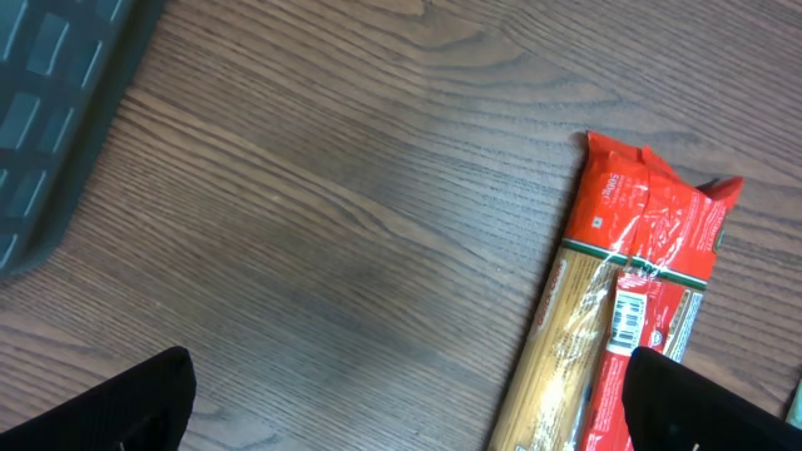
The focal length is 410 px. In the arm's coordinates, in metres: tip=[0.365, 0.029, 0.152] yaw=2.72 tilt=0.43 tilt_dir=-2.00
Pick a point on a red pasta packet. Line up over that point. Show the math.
Red pasta packet: at (667, 238)
Spot straight below the gripper: (401, 275)
Gap right in the picture ≈ 0.141 m
Gap up in the picture ≈ 0.026 m
Picture right, in the arm's axes = (cos(yaw), sin(yaw)) = (cos(2.72), sin(2.72)) = (-0.912, 0.409)
Picture up, in the arm's axes = (-sin(yaw), cos(yaw)) = (-0.409, -0.912)
Move = gap right × picture right + gap up × picture up = 0.141 × (-0.912, 0.409) + 0.026 × (-0.409, -0.912) = (-0.139, 0.034) m
New position = tip + move = (0.365, 0.029) + (-0.139, 0.034) = (0.226, 0.063) m
Length of the move = √((-0.139)² + 0.034²) = 0.143 m
Already lined up (within 0.02 m)? 0.143 ≥ 0.02, so no
